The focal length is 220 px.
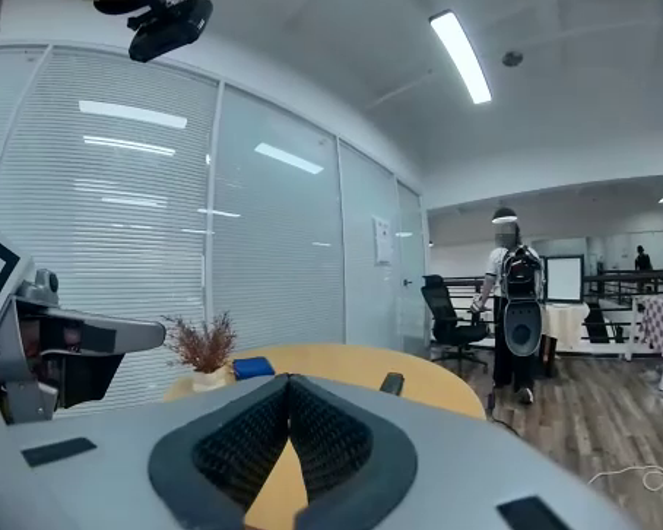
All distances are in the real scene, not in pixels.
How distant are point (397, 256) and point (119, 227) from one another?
2462mm

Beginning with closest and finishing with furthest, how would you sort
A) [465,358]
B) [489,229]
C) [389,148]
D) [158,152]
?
[158,152] < [465,358] < [389,148] < [489,229]

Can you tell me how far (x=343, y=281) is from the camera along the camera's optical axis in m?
1.763

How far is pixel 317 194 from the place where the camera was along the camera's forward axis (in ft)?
5.262

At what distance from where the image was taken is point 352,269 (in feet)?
6.087

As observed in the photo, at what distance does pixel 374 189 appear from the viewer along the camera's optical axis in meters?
2.228

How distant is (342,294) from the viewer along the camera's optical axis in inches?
68.74

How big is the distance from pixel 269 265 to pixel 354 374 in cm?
78.3

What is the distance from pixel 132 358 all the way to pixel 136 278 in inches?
14.04

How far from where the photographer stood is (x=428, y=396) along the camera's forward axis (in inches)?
23.12

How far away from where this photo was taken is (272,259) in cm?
127.9

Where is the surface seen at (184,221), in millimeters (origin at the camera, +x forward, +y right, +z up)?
(903, -697, 218)

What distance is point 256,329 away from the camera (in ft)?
3.824

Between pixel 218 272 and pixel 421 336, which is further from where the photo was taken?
pixel 421 336

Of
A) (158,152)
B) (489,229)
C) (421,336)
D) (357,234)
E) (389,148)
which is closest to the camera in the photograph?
(158,152)

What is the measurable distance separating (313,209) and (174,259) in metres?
0.991

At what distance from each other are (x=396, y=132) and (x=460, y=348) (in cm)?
285.2

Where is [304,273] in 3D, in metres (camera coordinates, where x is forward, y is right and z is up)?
(1.461, -0.179, -0.058)

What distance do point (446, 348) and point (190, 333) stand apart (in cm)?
329.0

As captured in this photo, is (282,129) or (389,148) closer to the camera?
(282,129)

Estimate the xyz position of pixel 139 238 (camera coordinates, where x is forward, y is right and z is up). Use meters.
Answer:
(0.743, -0.833, 0.123)

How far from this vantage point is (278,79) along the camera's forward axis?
1.385 m

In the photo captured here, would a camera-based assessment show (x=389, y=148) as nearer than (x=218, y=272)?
No
